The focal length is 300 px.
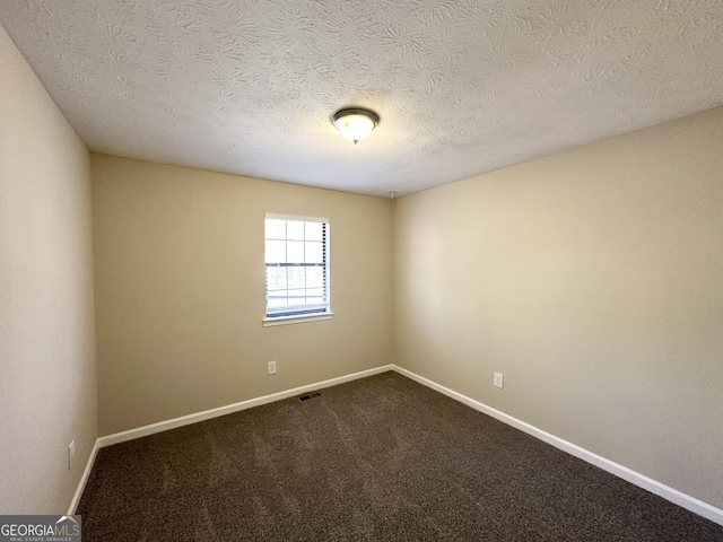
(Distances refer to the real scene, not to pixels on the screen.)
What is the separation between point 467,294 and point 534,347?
794 millimetres

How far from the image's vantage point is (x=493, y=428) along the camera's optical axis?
2.64m

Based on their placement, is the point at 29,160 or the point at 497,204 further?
the point at 497,204

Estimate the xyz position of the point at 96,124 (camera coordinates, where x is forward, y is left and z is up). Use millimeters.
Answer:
(1854, 1664, 919)

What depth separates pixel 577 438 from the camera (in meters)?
2.26

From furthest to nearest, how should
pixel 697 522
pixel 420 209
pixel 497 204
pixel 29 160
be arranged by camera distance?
pixel 420 209, pixel 497 204, pixel 697 522, pixel 29 160

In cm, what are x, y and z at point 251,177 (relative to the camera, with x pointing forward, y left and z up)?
(300, 112, 95)

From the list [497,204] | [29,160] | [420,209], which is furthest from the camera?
[420,209]

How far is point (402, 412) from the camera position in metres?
2.90

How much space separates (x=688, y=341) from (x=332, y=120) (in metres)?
2.54

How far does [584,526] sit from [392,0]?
2.69 meters

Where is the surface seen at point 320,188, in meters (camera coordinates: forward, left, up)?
(3.44, 0.48, 0.97)

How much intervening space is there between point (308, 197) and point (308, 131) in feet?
4.66

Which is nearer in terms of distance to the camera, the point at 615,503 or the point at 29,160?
the point at 29,160

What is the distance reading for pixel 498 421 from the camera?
2.75 meters

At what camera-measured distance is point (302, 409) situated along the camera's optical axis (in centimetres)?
298

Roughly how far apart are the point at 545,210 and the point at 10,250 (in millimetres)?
3198

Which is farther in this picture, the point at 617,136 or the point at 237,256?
the point at 237,256

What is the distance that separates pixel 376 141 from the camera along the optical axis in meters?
2.15

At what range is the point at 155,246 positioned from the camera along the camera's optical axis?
2555 mm

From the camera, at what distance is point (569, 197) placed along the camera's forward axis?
2.29 meters

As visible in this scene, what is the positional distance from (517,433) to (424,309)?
1524mm

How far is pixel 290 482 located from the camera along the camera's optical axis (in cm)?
198
